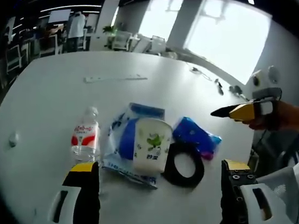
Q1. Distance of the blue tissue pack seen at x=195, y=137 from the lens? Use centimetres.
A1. 28.7

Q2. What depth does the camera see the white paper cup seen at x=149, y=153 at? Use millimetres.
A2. 166

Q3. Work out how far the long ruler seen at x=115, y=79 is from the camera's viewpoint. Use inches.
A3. 18.3

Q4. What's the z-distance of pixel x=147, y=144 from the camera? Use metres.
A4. 0.173

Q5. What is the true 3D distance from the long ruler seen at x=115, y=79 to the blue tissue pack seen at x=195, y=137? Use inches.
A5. 15.1

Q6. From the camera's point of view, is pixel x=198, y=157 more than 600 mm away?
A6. no

